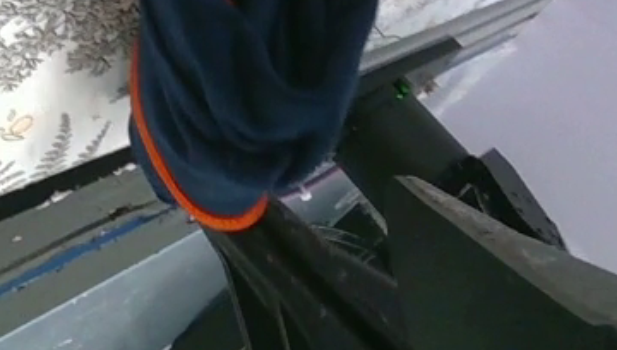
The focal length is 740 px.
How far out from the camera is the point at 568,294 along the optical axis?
0.092m

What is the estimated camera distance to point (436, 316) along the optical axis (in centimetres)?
12.4

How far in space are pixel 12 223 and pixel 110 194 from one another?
0.051 m

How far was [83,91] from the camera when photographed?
206 millimetres

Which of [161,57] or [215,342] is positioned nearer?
[161,57]

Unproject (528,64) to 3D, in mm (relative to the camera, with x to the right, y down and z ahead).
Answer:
(200, -104, 718)

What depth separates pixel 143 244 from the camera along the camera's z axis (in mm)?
382

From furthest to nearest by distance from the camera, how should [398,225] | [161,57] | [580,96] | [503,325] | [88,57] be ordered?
[580,96] → [88,57] → [161,57] → [398,225] → [503,325]

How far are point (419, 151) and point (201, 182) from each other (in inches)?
10.28

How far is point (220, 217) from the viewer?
0.656 ft

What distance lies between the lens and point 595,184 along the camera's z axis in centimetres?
71.8

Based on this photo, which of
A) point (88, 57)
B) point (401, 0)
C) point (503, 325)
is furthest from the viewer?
point (401, 0)

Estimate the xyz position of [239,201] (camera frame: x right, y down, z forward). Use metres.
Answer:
(-0.018, 0.007, 0.192)

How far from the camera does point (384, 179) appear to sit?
1.438 ft

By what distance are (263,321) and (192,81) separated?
0.354 ft

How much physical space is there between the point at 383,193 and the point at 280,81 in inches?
11.19

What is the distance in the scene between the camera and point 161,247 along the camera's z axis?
41.6 cm

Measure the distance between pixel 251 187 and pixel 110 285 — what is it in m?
0.248

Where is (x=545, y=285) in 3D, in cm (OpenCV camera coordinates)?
(2.7, 1.3, 9.4)

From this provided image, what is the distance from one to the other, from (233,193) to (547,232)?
288mm

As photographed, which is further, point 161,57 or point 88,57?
point 88,57

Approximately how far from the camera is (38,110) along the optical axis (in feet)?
0.651
